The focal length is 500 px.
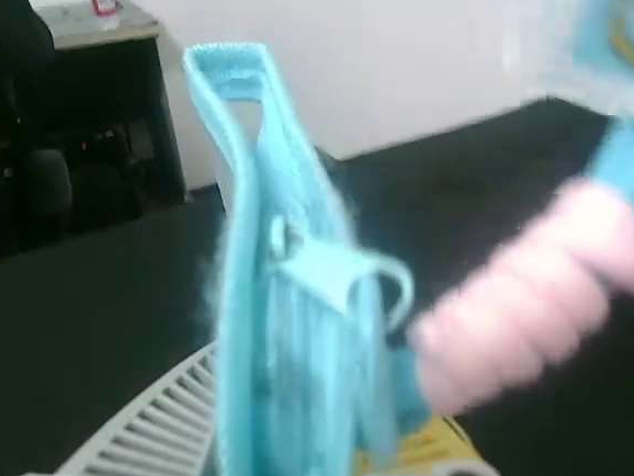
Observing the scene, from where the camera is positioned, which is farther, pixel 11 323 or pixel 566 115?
pixel 566 115

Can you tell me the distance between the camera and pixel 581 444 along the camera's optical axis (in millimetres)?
274

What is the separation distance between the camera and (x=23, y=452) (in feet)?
0.97

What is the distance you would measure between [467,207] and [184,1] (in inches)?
60.36

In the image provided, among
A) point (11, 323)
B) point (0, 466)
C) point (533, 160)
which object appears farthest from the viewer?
point (533, 160)

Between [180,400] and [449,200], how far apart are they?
1.401 ft

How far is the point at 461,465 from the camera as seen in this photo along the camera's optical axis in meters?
0.08

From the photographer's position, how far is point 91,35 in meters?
1.48

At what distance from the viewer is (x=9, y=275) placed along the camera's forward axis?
1.421 feet

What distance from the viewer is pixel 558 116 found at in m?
0.62

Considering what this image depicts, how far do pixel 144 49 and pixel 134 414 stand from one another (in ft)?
5.52

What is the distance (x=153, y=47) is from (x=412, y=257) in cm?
143.6

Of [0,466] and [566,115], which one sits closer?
[0,466]

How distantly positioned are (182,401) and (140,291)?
33.0 cm

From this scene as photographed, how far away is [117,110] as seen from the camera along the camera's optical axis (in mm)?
1632

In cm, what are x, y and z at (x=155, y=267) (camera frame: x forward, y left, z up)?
(42.9, 13.9, -2.5)

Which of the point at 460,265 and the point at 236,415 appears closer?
the point at 236,415

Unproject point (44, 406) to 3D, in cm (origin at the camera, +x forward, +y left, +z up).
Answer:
(32.1, 17.5, -10.8)

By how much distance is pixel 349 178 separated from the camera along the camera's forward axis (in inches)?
21.04

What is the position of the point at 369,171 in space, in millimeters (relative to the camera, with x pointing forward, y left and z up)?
(543, -57, 72)

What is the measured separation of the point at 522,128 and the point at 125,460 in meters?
0.61

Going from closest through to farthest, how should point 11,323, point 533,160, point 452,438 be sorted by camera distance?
1. point 452,438
2. point 11,323
3. point 533,160

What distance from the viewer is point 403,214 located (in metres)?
0.47
